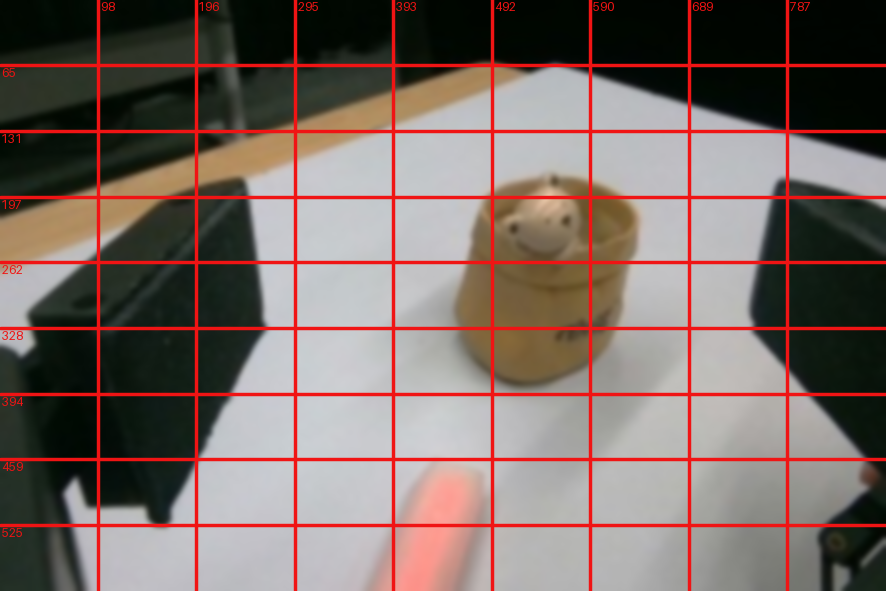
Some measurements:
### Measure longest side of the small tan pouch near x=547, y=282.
Approx. 11.0 centimetres

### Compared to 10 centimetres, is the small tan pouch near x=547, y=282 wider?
No

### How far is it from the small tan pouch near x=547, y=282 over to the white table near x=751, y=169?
Approx. 33.4 centimetres

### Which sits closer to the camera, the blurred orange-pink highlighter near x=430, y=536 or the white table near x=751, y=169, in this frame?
The blurred orange-pink highlighter

